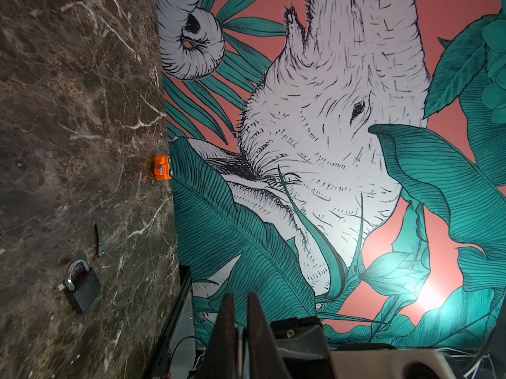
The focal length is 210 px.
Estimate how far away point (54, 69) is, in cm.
20.4
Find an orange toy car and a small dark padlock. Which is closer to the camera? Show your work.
Orange toy car: pixel (162, 170), depth: about 40.6 cm
Small dark padlock: pixel (84, 287), depth: about 22.1 cm
Comparison: 22.1 < 40.6
Answer: small dark padlock
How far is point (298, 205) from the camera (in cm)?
59.8
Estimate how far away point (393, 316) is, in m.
0.653
